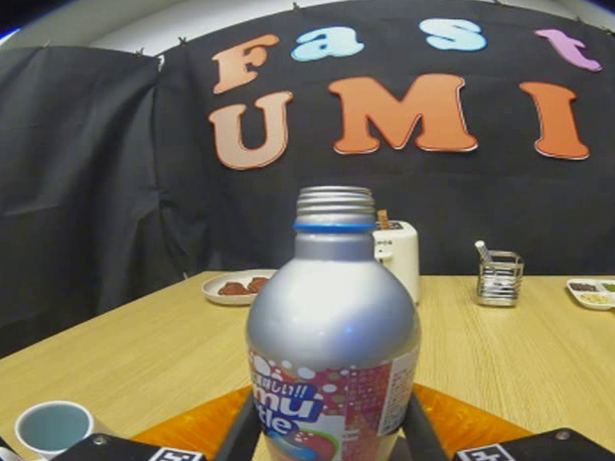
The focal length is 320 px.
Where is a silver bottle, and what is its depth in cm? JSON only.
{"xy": [333, 320], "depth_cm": 10.1}
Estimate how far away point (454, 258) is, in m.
0.848
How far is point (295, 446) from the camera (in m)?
0.114
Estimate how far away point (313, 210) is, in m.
0.112
